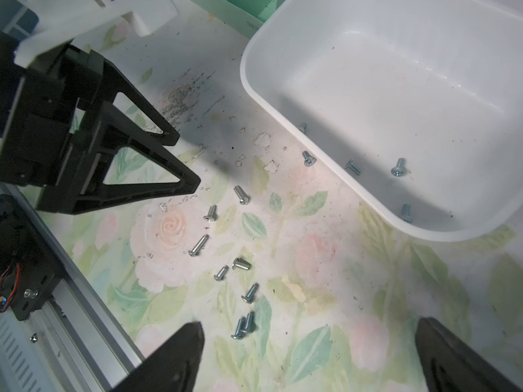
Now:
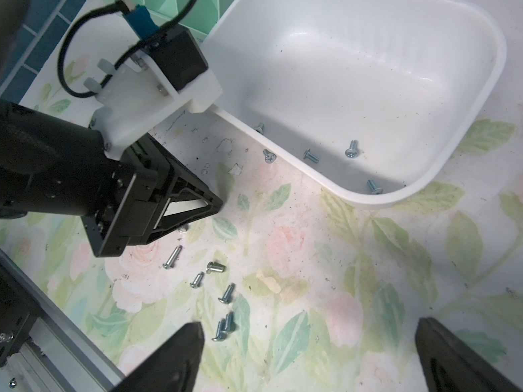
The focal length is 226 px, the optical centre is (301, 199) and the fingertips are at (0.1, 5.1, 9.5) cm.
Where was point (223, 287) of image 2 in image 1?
[246, 285]
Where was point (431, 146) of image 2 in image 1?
[488, 181]
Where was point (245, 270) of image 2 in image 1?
[271, 272]
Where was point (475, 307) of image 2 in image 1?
[511, 358]
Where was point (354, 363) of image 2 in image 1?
[373, 388]
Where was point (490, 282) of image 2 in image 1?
out of view
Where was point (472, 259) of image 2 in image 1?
[514, 306]
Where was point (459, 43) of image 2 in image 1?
out of view
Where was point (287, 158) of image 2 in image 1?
[327, 163]
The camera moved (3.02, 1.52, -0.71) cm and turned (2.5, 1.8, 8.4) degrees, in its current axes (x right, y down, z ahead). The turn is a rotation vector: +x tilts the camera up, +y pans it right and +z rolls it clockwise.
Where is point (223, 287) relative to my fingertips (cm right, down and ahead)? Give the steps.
Same point in image 1: (246, 285)
Lens distortion: small
Without the rotation = (246, 285) rotated by (-2.5, -1.8, -8.4) degrees = (252, 305)
Disparity in x = 252 - 223 = 29 px
Pixels from centre = 252 - 301 = -49 px
Depth = (focal length * move right - pixels from centre * move ahead) / disparity = (226 * 3.02 - (-49) * (-0.71)) / 29 = (682.52 - 34.79) / 29 = 647.73 / 29 = 22.3 cm
Right of the camera ~ -7.7 cm
Down from the camera ~ 8.1 cm
From the fingertips = (right, down, depth) - fingertips = (-7.7, 8.1, 22.3) - (0.1, 5.1, 9.5) = (-7.8, 3.0, 12.8) cm
Would closing now pinch that exact spot? no
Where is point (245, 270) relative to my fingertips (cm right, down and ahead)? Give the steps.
Same point in image 1: (271, 272)
Lens distortion: small
Without the rotation = (271, 272) rotated by (-2.5, -1.8, -8.4) degrees = (275, 288)
Disparity in x = 275 - 245 = 30 px
Pixels from centre = 275 - 301 = -26 px
Depth = (focal length * move right - pixels from centre * move ahead) / disparity = (226 * 3.02 - (-26) * (-0.71)) / 30 = (682.52 - 18.46) / 30 = 664.06 / 30 = 22.1 cm
Right of the camera ~ -5.5 cm
Down from the camera ~ 6.5 cm
From the fingertips = (right, down, depth) - fingertips = (-5.5, 6.5, 22.1) - (0.1, 5.1, 9.5) = (-5.6, 1.4, 12.6) cm
Would closing now pinch that exact spot? no
